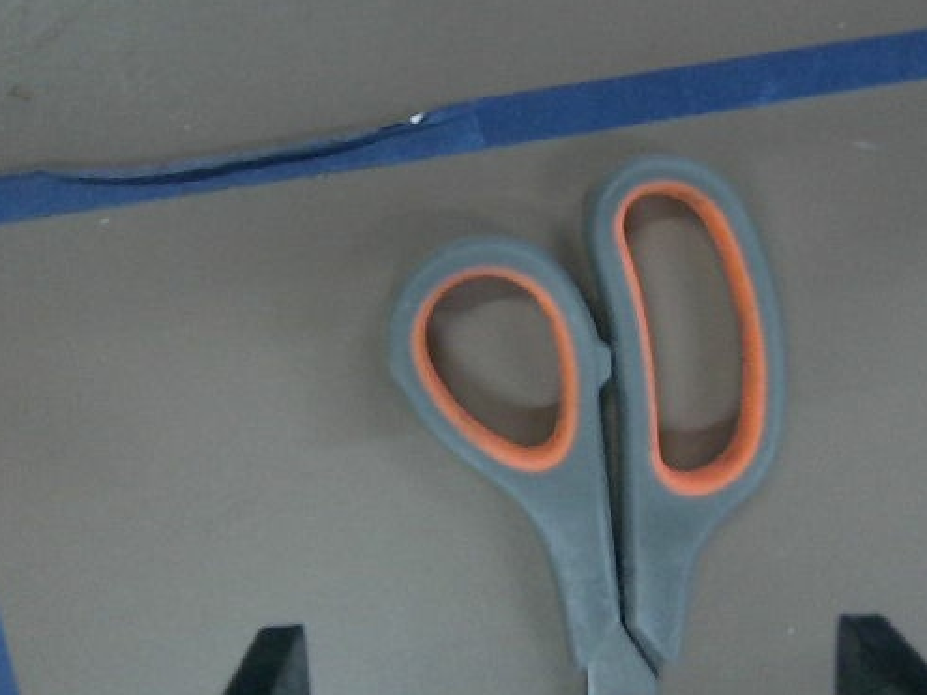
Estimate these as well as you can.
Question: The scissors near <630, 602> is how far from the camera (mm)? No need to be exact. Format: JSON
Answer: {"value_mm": 182}

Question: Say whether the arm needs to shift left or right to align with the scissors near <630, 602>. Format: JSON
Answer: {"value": "right"}

